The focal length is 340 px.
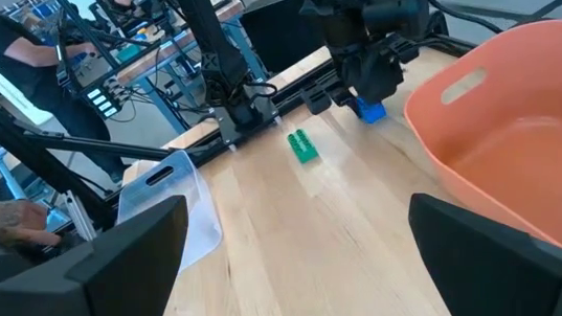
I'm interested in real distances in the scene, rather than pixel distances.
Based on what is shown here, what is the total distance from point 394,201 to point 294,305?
171 millimetres

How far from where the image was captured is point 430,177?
42.1cm

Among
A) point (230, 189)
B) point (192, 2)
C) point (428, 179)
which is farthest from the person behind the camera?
point (230, 189)

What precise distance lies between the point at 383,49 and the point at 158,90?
1.674 m

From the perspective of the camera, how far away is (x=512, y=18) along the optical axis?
1.978 metres

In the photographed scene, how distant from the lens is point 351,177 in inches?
18.98

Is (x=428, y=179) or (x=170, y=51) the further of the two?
(x=170, y=51)

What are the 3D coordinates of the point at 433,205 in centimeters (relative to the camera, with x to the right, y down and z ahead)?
(4.2, 1.3, 9.5)

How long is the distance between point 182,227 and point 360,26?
0.407 meters

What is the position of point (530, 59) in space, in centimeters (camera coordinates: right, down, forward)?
(26.7, -10.6, 36.4)

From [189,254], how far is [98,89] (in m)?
1.623

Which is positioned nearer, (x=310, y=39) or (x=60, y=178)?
(x=60, y=178)

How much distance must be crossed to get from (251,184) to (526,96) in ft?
1.297

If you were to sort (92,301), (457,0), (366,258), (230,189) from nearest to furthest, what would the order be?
(92,301)
(366,258)
(230,189)
(457,0)

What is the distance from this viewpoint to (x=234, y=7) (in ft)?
5.653

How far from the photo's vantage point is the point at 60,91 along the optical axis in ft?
5.971

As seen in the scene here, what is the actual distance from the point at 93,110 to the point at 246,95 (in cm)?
160.2

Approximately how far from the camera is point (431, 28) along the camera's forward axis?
0.618m

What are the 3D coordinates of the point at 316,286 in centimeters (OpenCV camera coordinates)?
(4.0, 14.4, 38.5)

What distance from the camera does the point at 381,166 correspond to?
0.469 metres

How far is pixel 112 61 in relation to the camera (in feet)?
6.006

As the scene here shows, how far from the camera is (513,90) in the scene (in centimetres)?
38.8

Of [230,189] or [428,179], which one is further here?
[230,189]
